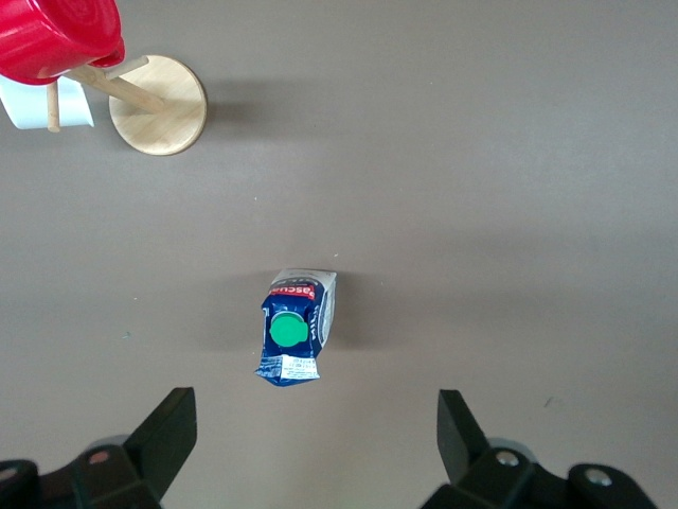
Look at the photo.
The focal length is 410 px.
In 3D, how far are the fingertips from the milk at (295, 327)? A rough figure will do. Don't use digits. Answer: twenty-two centimetres
